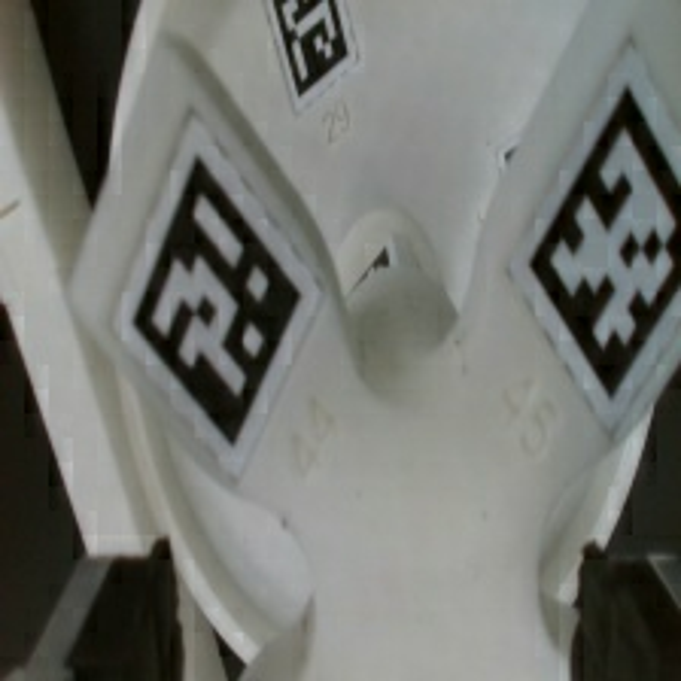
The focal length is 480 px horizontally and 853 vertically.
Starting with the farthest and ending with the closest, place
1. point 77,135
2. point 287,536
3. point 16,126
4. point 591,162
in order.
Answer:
point 287,536, point 77,135, point 16,126, point 591,162

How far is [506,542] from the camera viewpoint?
85mm

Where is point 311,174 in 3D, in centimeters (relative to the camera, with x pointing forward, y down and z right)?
(18.1, -3.4, -1.3)

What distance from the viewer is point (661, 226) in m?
0.076

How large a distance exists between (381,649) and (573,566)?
13.4 cm

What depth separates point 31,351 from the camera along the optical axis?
0.174 meters

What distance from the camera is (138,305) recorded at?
0.079 meters

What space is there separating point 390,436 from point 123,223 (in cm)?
4.8

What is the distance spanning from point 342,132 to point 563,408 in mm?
116

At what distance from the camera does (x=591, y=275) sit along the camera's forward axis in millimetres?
78

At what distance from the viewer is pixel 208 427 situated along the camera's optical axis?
82 millimetres

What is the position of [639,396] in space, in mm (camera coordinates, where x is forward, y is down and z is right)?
(81, 6, 49)

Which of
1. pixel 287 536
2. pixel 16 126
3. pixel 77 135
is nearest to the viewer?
pixel 16 126

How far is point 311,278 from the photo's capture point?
0.078 m

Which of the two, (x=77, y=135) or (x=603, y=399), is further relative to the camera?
(x=77, y=135)

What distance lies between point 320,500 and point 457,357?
2.7 centimetres

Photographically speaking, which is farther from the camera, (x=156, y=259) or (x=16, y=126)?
(x=16, y=126)

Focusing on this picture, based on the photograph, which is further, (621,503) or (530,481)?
(621,503)

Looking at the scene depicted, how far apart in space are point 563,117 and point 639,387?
0.095 ft

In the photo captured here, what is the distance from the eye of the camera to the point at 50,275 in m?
0.169

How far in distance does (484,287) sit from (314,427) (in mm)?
31

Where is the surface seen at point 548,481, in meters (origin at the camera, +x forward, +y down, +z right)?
(0.083, 0.014, 0.035)

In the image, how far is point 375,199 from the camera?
183 millimetres
